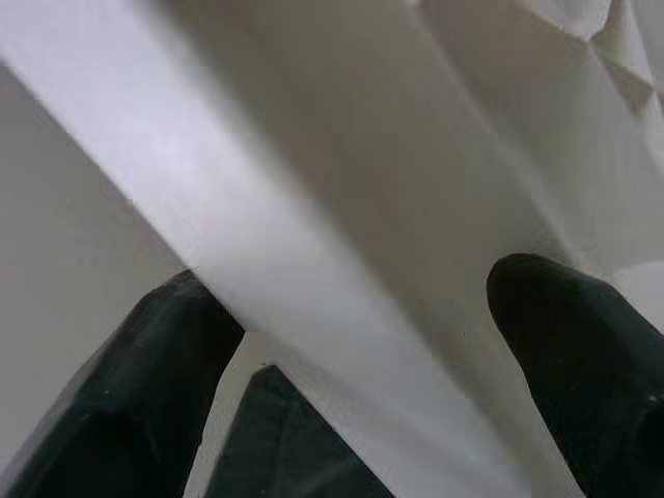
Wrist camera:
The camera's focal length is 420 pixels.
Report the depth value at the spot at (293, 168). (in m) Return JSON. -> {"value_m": 0.06}
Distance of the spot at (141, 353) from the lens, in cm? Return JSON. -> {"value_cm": 6}
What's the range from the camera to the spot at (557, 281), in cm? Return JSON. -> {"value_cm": 8}
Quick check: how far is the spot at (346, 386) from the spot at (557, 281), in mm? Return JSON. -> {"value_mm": 43}
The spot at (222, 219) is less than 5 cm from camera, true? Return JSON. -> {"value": false}
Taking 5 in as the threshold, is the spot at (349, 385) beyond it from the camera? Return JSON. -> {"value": false}
